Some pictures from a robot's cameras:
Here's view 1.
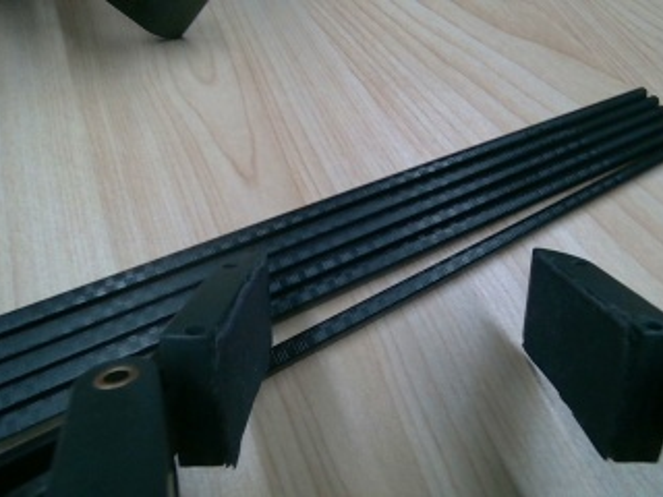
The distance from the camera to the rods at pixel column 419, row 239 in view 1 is 12.1 cm.
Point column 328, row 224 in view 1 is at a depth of 12.2 cm.
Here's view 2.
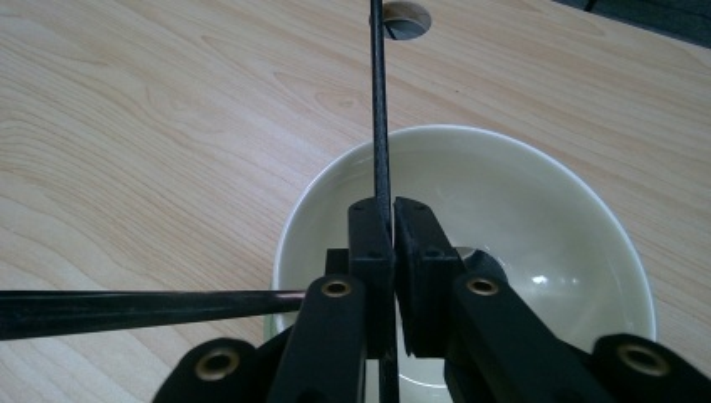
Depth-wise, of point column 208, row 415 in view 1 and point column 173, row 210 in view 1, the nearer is point column 208, row 415 in view 1.
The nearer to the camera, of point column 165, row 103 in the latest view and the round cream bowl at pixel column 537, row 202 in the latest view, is the round cream bowl at pixel column 537, row 202 in the latest view.
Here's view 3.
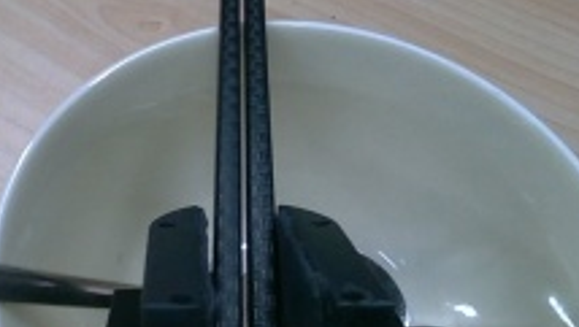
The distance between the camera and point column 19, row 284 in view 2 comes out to 19.5 cm.
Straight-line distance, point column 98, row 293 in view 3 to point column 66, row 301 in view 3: 0.6 cm.
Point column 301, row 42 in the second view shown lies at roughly 28.1 cm from the camera.
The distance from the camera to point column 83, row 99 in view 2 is 25.8 cm.
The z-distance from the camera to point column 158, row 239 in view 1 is 12.6 cm.
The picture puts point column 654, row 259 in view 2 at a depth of 19.2 cm.
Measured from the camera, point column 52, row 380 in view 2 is 17.2 cm away.
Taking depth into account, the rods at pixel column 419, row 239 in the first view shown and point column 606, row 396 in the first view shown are 6.3 cm apart.
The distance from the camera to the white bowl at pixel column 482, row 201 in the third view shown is 14.8 cm.
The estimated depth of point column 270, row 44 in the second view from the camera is 28.1 cm.
